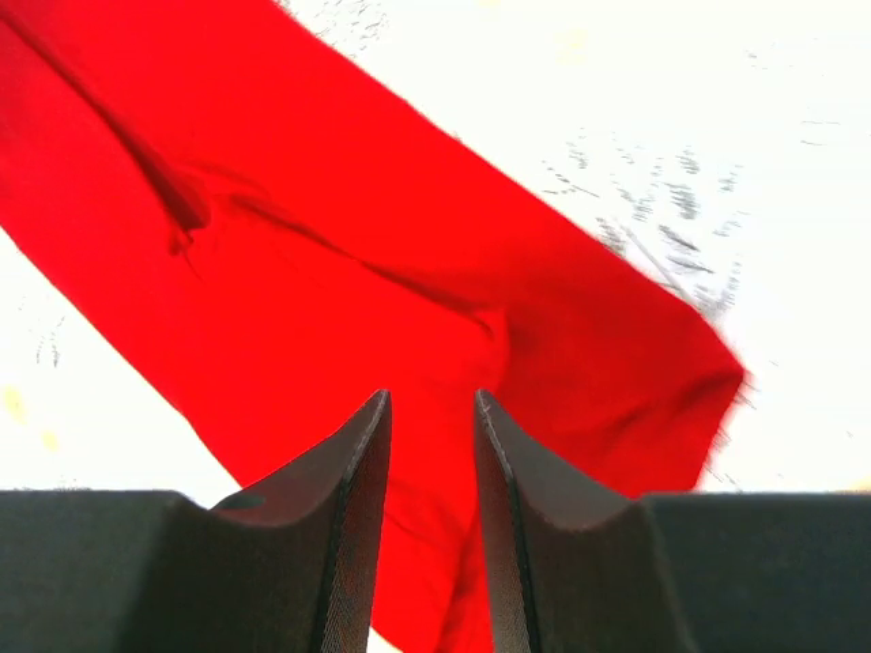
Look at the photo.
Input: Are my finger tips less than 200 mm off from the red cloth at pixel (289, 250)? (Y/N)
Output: Y
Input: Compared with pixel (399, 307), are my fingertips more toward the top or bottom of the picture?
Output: bottom
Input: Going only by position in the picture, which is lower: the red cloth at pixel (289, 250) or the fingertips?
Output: the fingertips
